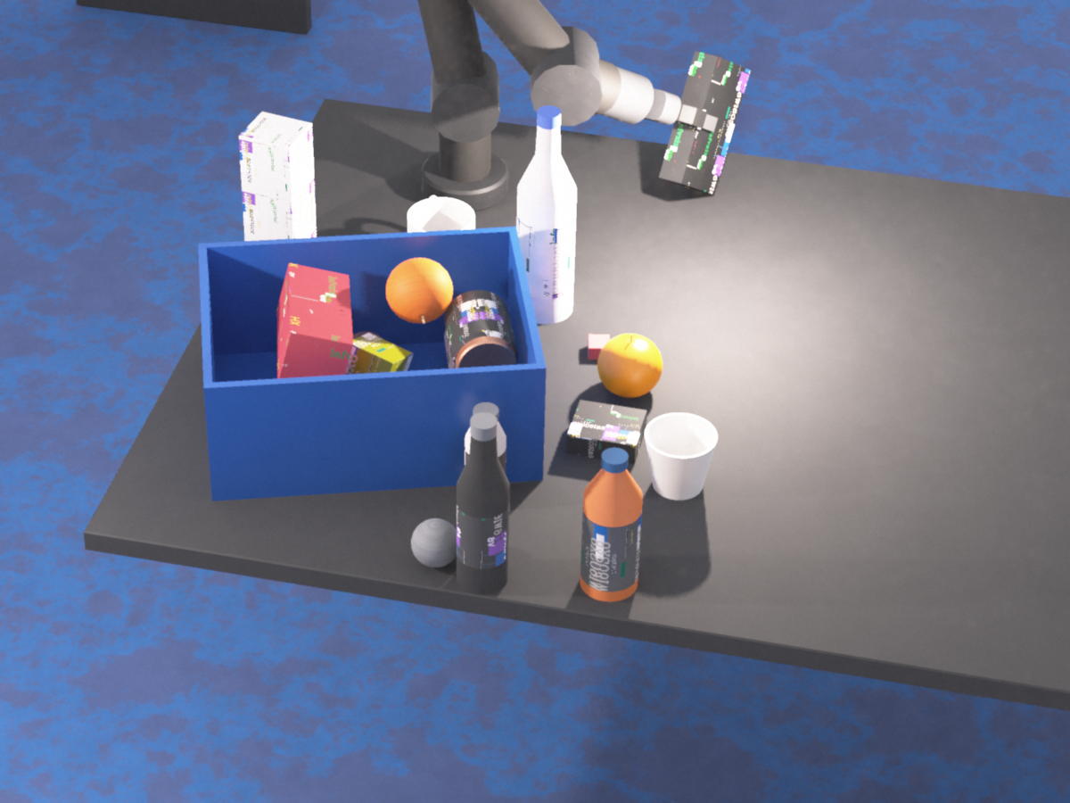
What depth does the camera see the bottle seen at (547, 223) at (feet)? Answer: 10.9 ft.
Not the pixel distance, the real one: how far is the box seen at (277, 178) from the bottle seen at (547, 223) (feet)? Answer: 1.2 ft.
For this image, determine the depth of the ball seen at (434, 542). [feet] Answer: 9.8 ft.
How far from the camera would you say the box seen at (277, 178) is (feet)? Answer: 11.1 ft.
